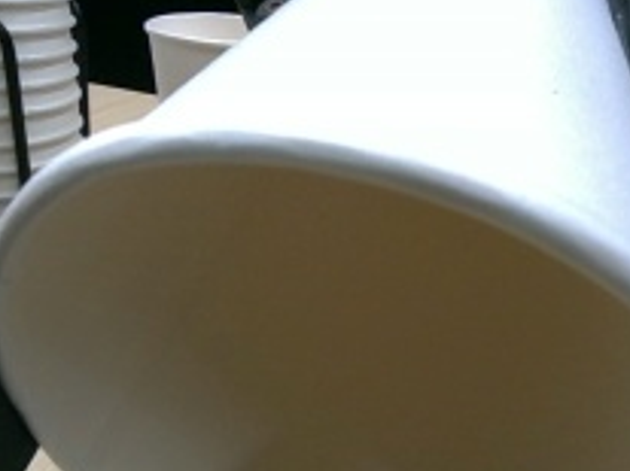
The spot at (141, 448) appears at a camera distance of 84 mm.
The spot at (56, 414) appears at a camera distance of 79 mm.
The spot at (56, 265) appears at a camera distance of 68 mm.
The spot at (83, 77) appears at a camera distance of 373 mm.
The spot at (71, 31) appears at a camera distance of 351 mm.
